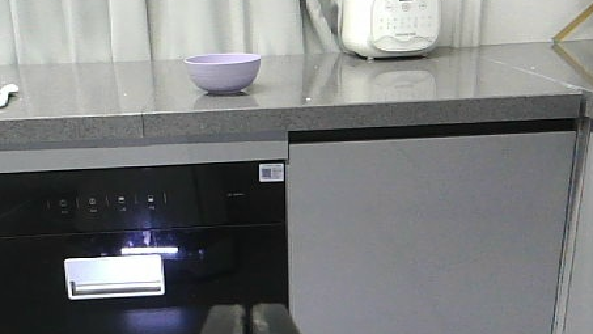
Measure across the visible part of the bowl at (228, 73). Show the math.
Real span ≈ 11.5 cm
Opposite edges: (189, 73), (257, 73)
Span in the image = 257 - 189 = 68 px
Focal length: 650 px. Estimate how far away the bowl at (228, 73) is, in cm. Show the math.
Depth = focal length · real span / span in the image = 650 · 11.5 / 68 = 109.9 cm
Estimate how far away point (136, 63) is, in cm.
156.0
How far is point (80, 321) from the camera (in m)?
1.14
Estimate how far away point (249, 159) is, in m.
1.05
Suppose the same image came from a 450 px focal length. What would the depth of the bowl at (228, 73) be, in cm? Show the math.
Depth = focal length · real span / span in the image = 450 · 11.5 / 68 = 76.1 cm
